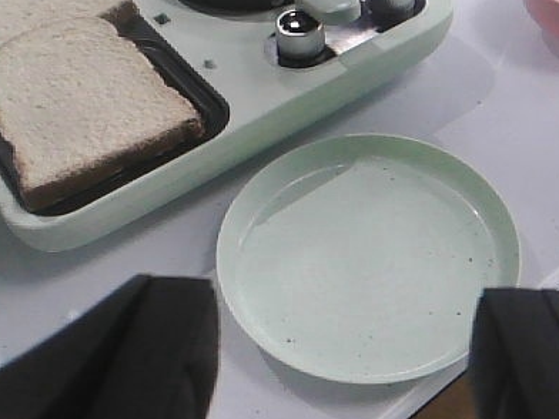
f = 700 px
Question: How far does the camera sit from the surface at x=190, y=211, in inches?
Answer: 19.1in

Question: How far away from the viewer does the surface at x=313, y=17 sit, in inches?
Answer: 18.8in

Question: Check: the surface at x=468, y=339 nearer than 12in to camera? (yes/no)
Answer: no

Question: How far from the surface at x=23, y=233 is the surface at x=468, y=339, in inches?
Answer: 10.3in

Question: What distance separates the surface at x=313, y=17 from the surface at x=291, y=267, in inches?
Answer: 6.8in

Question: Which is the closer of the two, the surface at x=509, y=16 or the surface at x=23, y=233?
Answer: the surface at x=23, y=233

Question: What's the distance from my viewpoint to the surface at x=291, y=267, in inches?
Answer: 17.4in

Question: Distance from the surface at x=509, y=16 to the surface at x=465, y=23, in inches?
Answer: 1.6in

